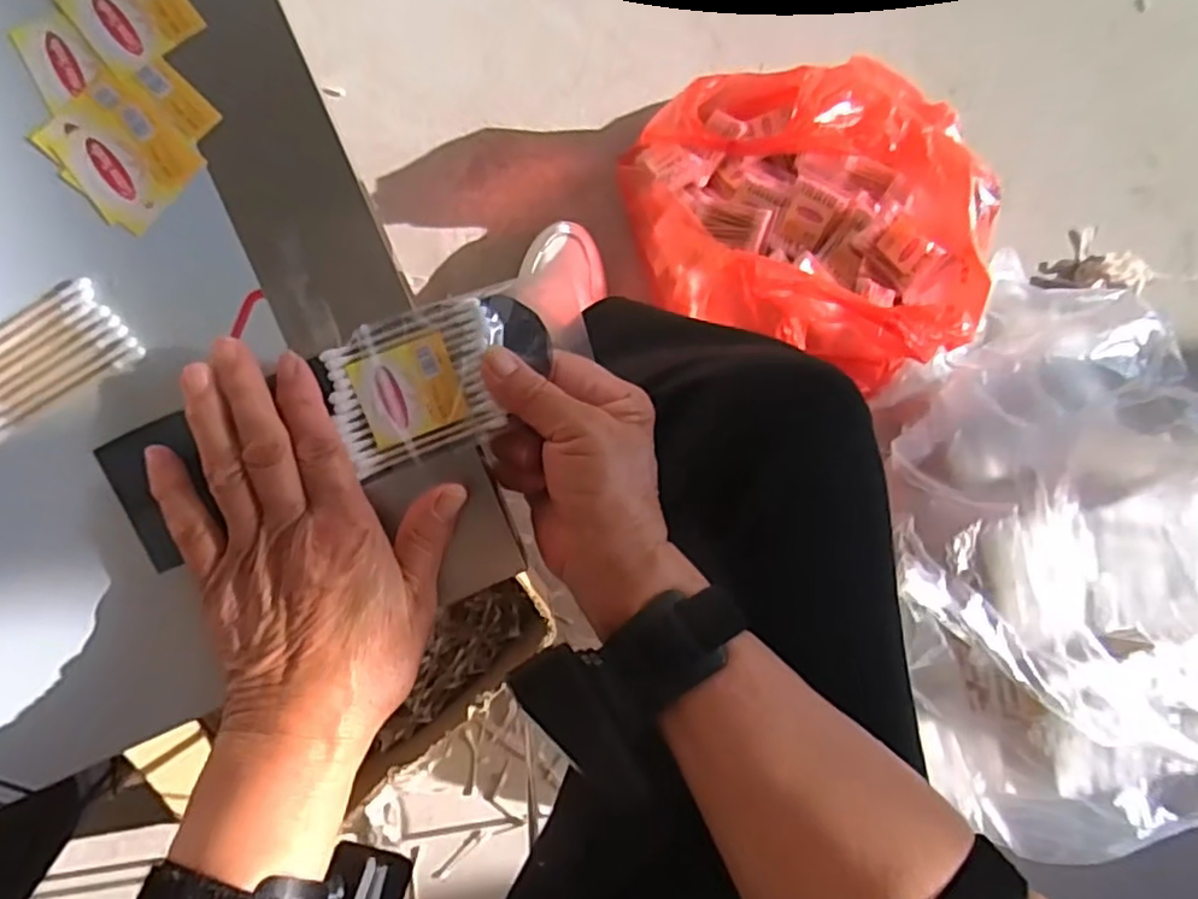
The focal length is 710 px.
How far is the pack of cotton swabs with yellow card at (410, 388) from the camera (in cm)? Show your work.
Opposite edges: (326, 403), (491, 342)
Real size ≈ 7.8 cm
Size in pixels = √((491 - 326)² + (403 - 342)²) = 176 px
Distance = focal length · real size / size in pixels = 710 · 7.8 / 176 = 31.5 cm
